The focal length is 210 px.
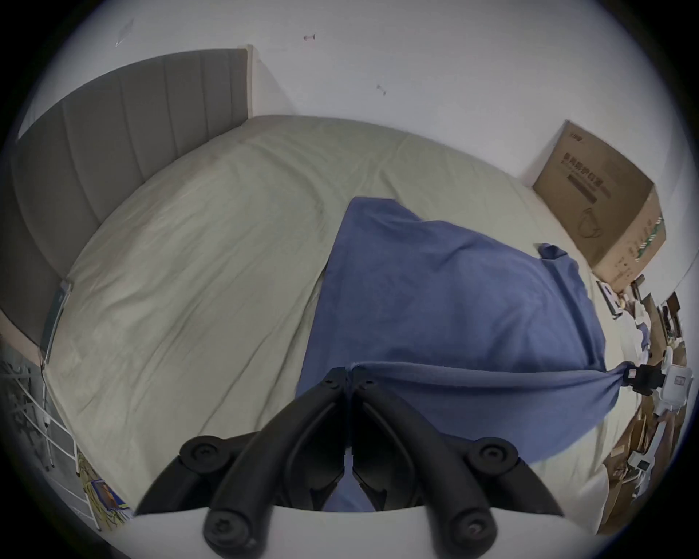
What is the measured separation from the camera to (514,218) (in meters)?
0.41

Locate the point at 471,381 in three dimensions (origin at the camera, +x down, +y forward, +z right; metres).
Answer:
(0.096, 0.159, 0.115)

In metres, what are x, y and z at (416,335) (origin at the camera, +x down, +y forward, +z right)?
(0.053, 0.187, 0.064)

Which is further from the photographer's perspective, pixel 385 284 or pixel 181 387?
pixel 385 284

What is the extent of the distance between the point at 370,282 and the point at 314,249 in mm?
77

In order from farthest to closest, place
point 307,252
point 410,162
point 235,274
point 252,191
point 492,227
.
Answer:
point 410,162 → point 492,227 → point 252,191 → point 307,252 → point 235,274

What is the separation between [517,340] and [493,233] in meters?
0.23

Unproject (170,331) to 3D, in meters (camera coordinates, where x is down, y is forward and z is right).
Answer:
(0.051, 0.151, -0.178)

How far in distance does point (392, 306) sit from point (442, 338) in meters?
0.06

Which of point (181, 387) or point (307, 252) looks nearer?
point (181, 387)

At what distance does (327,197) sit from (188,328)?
10.21 inches

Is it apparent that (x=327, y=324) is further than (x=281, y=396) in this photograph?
Yes

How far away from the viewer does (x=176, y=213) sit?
24.8cm

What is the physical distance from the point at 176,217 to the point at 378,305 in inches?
13.03

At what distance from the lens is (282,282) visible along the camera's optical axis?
0.671ft

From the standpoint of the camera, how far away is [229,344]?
0.521 feet

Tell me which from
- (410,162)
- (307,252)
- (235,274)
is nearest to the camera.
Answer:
(235,274)

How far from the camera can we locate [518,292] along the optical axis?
9.51 inches

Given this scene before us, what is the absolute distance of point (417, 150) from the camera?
0.56 metres

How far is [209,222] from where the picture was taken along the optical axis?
0.24 meters

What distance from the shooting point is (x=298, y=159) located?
15.07 inches

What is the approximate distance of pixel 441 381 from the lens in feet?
0.52

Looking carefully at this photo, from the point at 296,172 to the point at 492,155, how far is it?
971mm
